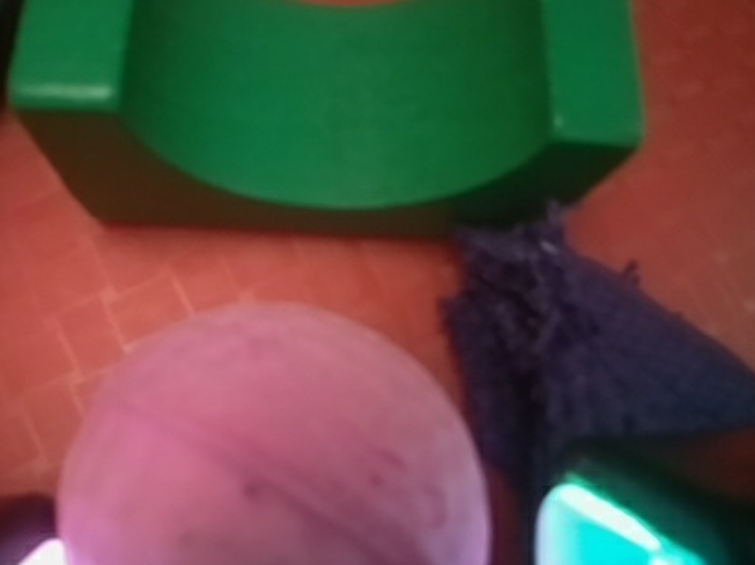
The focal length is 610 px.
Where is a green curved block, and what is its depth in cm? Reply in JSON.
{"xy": [333, 69], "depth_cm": 7.5}
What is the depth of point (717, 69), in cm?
9.5
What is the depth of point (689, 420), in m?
0.067
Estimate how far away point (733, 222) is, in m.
0.090
